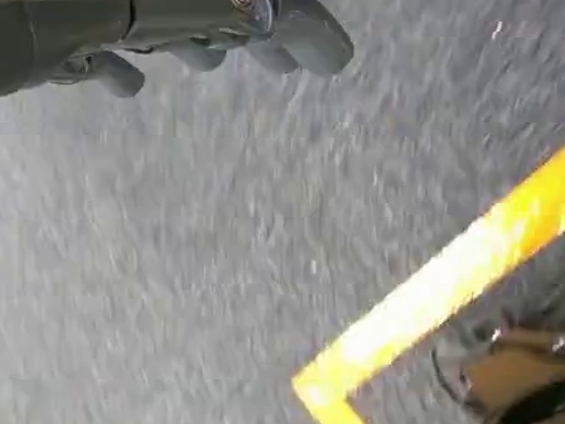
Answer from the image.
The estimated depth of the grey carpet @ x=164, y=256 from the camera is 88.1 cm.
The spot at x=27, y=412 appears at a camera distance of 120.6 cm.
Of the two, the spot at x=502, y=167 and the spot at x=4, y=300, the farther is the spot at x=4, y=300.
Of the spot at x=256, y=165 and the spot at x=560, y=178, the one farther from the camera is the spot at x=256, y=165.
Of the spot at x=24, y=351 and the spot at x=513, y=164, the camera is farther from the spot at x=24, y=351.
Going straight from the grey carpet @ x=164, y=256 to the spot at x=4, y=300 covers 57.7 cm.
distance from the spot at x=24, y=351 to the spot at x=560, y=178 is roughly 112.7 cm
